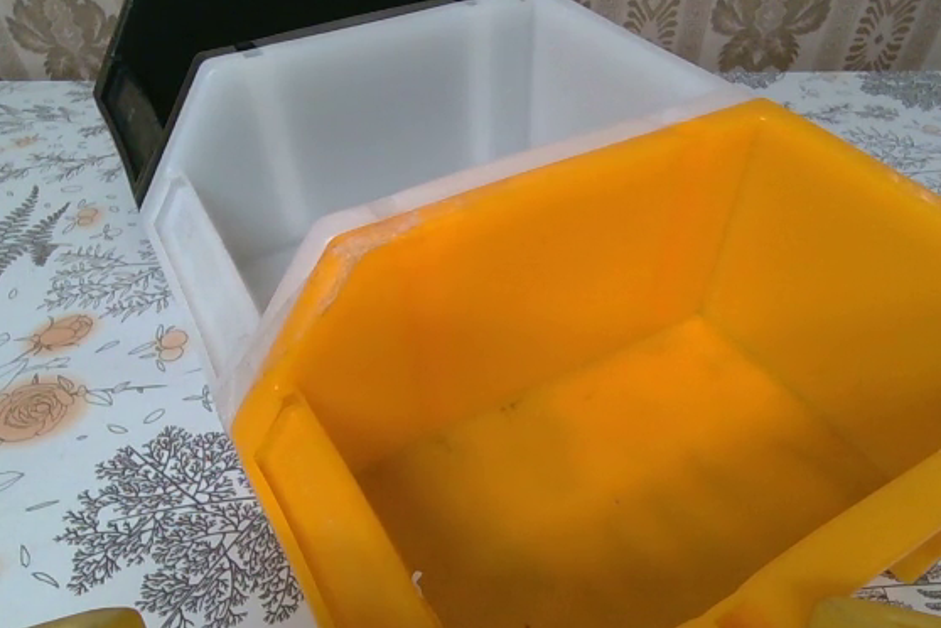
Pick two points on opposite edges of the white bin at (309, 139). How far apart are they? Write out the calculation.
Actual span ≈ 18.4 cm
Edge pixels: (167, 274), (586, 9)
Span in the image = √((586 − 167)² + (274 − 9)²) = 496 px
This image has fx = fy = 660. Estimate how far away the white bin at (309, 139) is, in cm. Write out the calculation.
Depth = focal length × actual span ÷ span in the image = 660 × 18.4 ÷ 496 = 24.5 cm
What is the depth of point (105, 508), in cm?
19.9
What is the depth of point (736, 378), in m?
0.226
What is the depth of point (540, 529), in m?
0.190
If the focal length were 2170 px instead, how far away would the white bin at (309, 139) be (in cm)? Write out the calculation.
Depth = focal length × actual span ÷ span in the image = 2170 × 18.4 ÷ 496 = 80.5 cm
